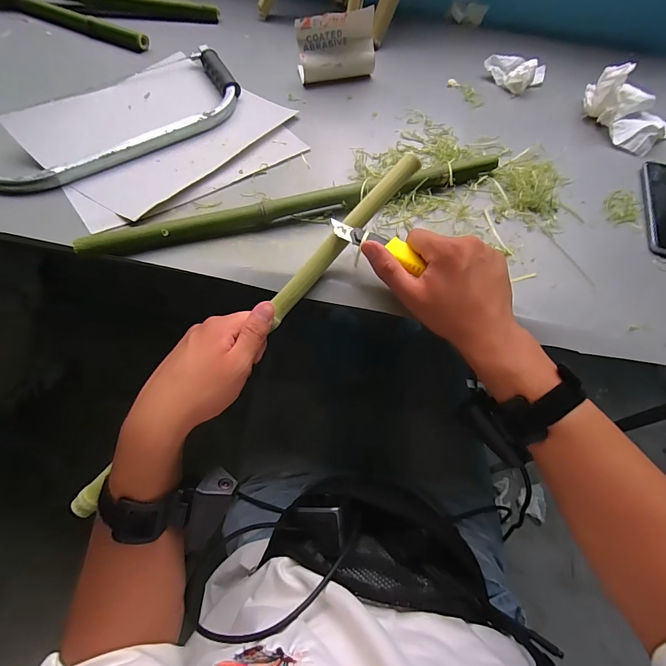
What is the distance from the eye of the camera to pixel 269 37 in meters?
0.62

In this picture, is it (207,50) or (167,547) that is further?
(207,50)

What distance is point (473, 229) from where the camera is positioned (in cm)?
42.4

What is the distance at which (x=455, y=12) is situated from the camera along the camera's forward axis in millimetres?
641

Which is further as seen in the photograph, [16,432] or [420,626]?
[16,432]

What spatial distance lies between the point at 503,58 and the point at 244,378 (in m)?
0.64

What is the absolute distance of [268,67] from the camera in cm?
57.6

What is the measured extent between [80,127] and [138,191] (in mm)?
141

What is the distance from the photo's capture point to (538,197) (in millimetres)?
440

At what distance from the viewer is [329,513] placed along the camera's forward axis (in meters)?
0.38

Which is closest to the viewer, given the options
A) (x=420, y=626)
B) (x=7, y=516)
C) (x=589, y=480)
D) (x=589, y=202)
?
(x=589, y=480)

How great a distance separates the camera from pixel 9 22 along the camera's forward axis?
22.85 inches

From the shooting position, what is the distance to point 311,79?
1.763ft

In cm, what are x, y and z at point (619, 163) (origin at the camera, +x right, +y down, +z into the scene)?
(38.5, -22.8, 49.4)

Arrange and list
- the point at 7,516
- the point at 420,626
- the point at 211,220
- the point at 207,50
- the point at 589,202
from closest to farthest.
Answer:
1. the point at 420,626
2. the point at 211,220
3. the point at 589,202
4. the point at 207,50
5. the point at 7,516

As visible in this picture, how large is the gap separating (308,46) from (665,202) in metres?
0.52

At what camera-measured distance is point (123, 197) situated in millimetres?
413

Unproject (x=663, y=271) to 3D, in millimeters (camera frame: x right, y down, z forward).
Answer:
(366, -68, 407)

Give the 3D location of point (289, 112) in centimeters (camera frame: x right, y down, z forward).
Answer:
(-5.9, -30.3, 50.6)

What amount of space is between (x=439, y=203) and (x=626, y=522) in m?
0.35

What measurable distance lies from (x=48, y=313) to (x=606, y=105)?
1.29 m

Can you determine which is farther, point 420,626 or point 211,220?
point 211,220

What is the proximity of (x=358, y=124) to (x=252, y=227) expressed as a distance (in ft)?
0.79
